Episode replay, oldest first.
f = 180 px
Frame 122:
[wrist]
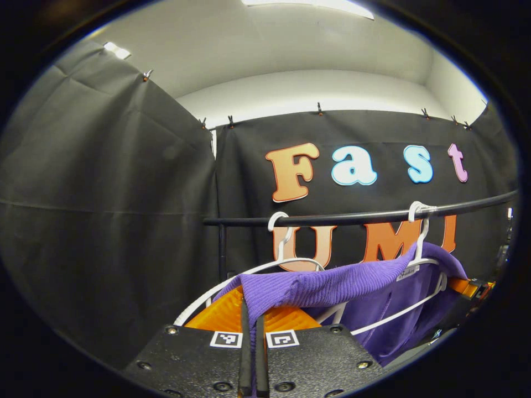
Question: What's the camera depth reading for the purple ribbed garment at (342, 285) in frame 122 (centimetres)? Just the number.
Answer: 11.3

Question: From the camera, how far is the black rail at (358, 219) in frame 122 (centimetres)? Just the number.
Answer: 22.3

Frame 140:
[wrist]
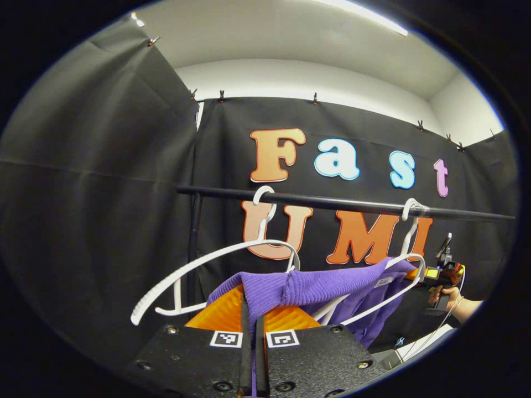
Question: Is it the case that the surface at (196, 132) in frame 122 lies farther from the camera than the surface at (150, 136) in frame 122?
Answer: Yes

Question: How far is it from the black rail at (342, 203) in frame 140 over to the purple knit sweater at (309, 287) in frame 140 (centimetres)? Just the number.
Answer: 14.8

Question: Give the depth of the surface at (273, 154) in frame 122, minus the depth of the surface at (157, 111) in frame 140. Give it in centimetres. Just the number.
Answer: 38.7

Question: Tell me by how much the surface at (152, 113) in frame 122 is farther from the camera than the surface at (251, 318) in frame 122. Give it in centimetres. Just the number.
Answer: 44.5

